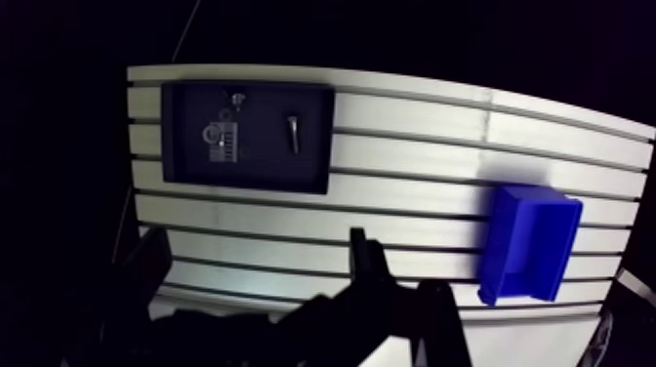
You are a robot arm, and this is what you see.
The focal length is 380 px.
| far object point [547, 318] vs point [563, 180] | point [547, 318] |
| viewer distance to point [262, 274] (cm) | 51.8 |
| point [244, 251] behind point [394, 113] (depth) (cm) | 6.9 |
| depth reading for point [469, 198] (cm) | 47.0 |
